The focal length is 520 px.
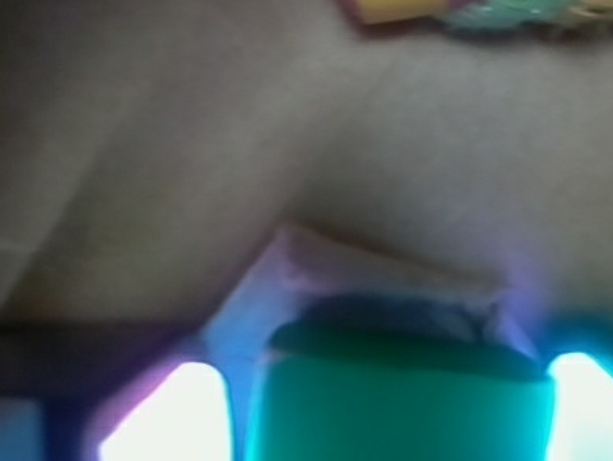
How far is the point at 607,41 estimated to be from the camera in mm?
58

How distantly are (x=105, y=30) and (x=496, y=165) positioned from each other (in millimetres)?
52

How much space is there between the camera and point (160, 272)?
0.220 ft

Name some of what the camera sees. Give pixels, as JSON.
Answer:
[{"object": "green block", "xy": [388, 457]}]

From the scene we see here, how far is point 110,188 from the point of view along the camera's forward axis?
0.218 ft

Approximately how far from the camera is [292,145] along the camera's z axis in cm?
6.3

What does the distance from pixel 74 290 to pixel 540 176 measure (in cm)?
6.0

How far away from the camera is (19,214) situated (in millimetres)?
68

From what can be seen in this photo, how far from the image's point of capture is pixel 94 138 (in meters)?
0.066

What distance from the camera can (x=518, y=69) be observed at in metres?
0.060

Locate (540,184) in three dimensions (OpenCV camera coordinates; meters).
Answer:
(0.029, -0.005, 0.061)

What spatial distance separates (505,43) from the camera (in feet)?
0.196

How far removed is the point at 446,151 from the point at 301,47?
0.071 ft

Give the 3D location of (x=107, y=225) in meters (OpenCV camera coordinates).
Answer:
(-0.025, -0.001, 0.067)
